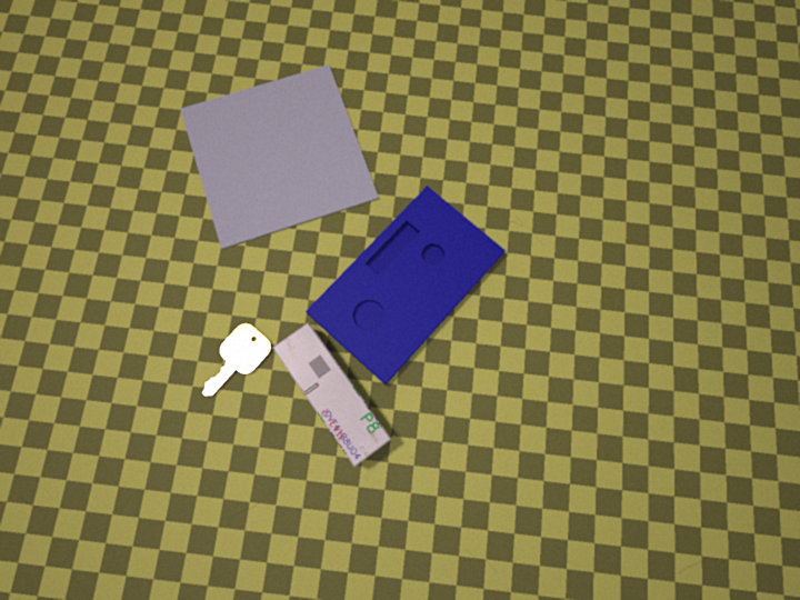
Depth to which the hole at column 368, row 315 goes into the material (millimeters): 4 millimeters
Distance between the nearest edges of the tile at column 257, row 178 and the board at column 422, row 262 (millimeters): 19 millimeters
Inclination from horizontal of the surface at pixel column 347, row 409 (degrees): 0°
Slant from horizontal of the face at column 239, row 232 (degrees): 0°
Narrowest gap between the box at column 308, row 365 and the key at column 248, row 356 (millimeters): 6 millimeters
